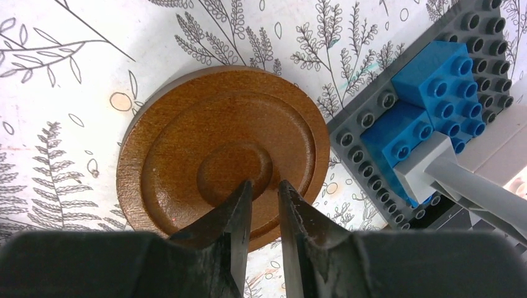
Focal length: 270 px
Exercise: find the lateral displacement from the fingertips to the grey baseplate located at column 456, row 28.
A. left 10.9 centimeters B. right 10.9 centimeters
B. right 10.9 centimeters

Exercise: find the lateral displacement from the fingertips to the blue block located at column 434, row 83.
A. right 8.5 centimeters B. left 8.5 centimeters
A. right 8.5 centimeters

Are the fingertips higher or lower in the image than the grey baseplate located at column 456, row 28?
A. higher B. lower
B. lower

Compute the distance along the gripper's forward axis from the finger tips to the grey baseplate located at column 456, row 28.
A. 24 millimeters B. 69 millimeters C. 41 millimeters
B. 69 millimeters

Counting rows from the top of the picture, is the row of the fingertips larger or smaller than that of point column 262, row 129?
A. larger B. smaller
A. larger

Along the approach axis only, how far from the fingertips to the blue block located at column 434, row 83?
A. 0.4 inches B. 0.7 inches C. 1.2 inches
C. 1.2 inches

